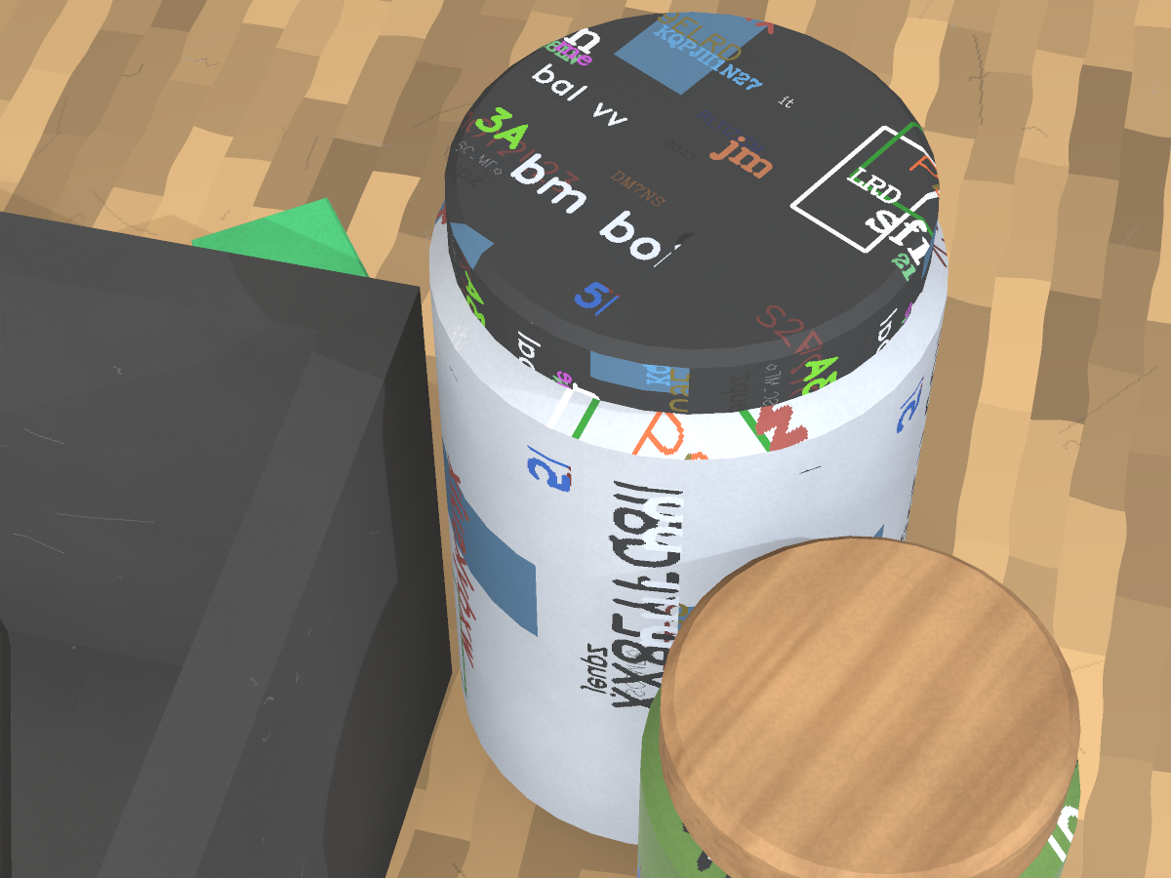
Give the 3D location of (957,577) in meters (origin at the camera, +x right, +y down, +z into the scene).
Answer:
(0.059, 0.022, 0.384)

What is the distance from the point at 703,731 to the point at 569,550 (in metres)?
0.049

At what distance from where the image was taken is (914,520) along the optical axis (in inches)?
20.79

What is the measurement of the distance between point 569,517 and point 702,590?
0.027 m

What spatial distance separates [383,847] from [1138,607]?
6.66 inches

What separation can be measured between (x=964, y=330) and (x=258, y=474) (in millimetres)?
194

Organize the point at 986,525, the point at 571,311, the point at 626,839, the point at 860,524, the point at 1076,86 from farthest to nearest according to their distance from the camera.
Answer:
the point at 1076,86, the point at 986,525, the point at 626,839, the point at 860,524, the point at 571,311

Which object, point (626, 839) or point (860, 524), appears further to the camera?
point (626, 839)

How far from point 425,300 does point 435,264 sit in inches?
6.68

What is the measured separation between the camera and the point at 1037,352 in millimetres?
558

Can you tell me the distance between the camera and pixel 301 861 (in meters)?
0.402

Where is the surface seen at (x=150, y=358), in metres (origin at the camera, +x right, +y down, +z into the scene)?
(-0.076, -0.014, 0.421)

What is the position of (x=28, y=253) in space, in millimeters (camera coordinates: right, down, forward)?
(-96, -32, 415)

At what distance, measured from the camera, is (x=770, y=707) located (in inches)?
14.52

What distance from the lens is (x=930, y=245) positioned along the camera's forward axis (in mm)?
380

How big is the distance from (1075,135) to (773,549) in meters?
0.243

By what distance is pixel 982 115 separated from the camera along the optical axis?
607 millimetres

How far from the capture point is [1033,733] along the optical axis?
0.366 m

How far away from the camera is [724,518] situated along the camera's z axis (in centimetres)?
38.8

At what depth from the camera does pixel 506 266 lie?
373mm

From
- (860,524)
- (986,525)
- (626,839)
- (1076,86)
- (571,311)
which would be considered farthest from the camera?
(1076,86)

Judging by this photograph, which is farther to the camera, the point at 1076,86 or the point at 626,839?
the point at 1076,86
